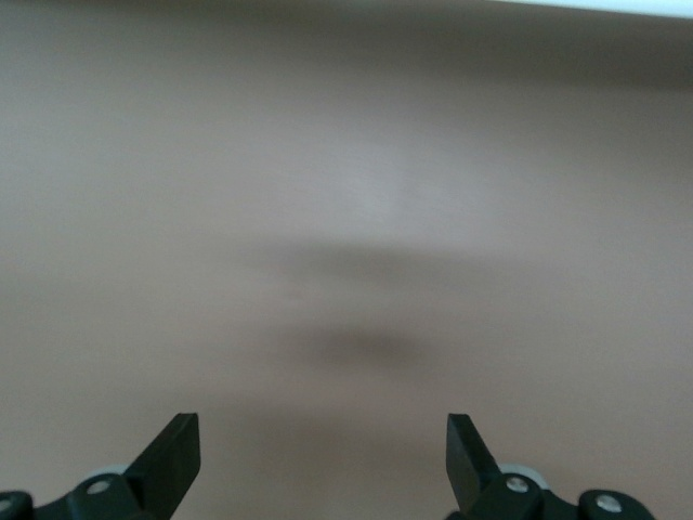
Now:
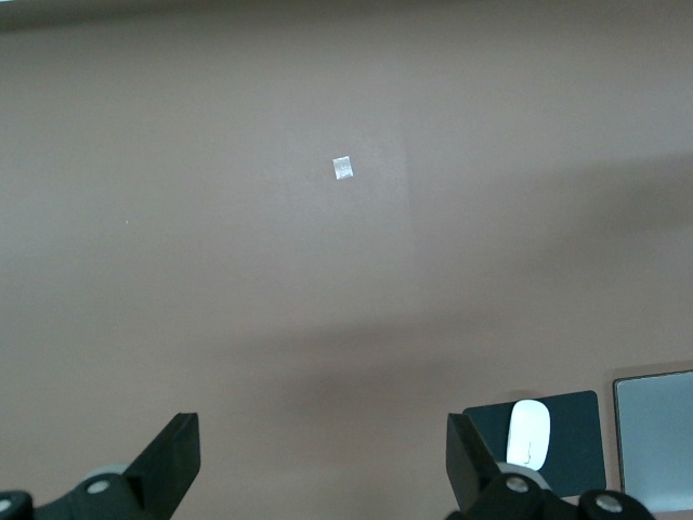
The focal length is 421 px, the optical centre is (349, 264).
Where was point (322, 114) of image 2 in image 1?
[272, 203]
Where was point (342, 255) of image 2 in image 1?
[259, 403]
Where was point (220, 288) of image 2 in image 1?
[90, 401]
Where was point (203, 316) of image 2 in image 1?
[61, 430]
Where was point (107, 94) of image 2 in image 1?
out of view
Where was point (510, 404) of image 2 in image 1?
out of view
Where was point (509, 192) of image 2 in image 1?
[518, 380]
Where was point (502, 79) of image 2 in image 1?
[554, 216]
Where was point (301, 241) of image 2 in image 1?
[208, 370]
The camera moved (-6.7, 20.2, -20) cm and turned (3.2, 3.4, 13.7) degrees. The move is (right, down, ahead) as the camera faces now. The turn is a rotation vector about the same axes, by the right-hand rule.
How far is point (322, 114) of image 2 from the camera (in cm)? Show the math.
In image 1: (272, 203)
Lens distortion: small
Corrected for the turn = (272, 203) rotated by (-3.2, -3.4, -13.7) degrees = (237, 249)
Parallax in y = 249 - 114 = 135 px
Pixels from centre = 249 - 264 = -15 px
Depth = (focal length · move down - pixels from centre · move ahead) / parallax = (421 · 20.2 - (-15) · (-20)) / 135 = (8504.2 - 300) / 135 = 8204.2 / 135 = 60.8 cm
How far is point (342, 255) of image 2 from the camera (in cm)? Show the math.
In image 1: (259, 403)
Lens distortion: small
Corrected for the turn = (259, 403) rotated by (-3.2, -3.4, -13.7) degrees = (270, 452)
Parallax in y = 452 - 255 = 197 px
Pixels from centre = 452 - 264 = 188 px
Depth = (focal length · move down - pixels from centre · move ahead) / parallax = (421 · 20.2 - 188 · (-20)) / 197 = (8504.2 - (-3760)) / 197 = 12264.2 / 197 = 62.3 cm
